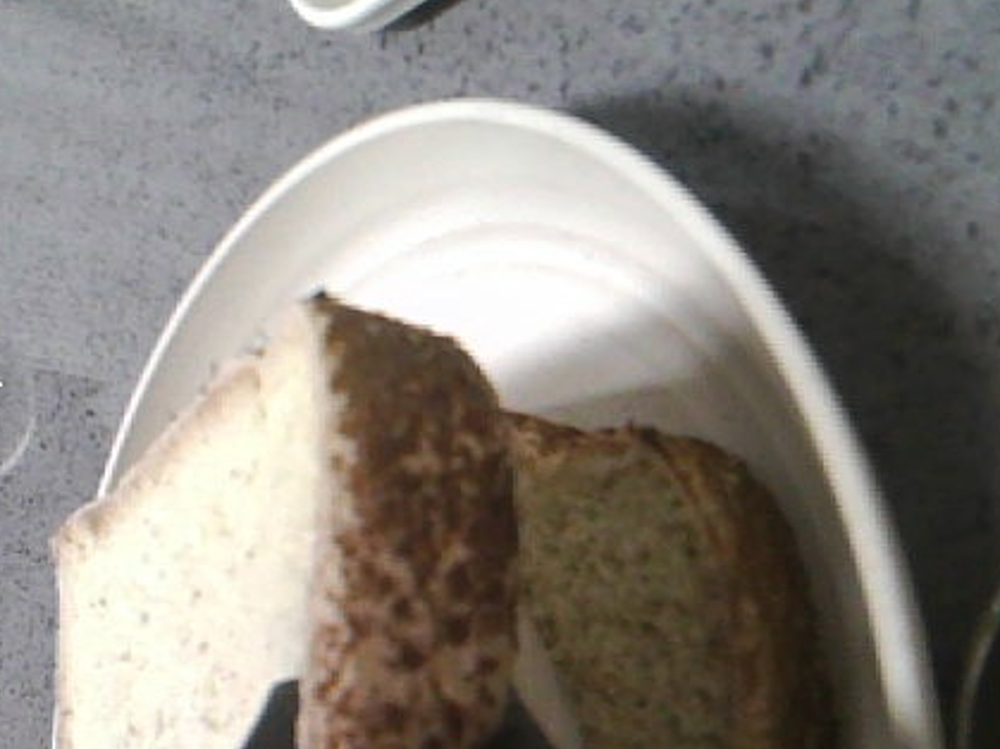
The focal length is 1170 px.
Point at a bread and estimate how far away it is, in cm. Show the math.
Pixel: (662, 571)
Edge pixels: (572, 710), (817, 655)
Size in pixels = √((817 - 572)² + (710 - 655)²) = 251 px
Real size ≈ 2.8 cm
Depth = focal length · real size / size in pixels = 1170 · 2.8 / 251 = 13.1 cm
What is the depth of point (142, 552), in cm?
16.9
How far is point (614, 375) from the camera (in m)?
0.160
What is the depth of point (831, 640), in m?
0.123
